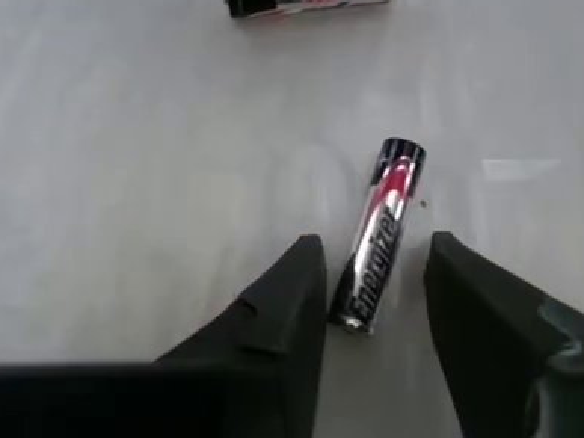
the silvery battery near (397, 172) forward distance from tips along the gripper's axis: 0.8 centimetres
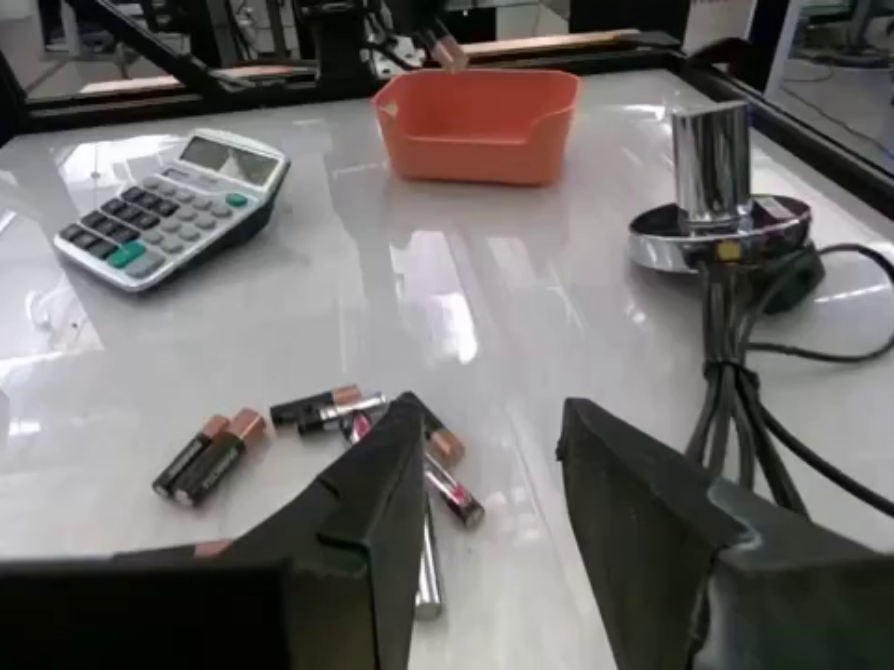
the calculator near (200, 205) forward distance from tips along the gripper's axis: 35.5 centimetres
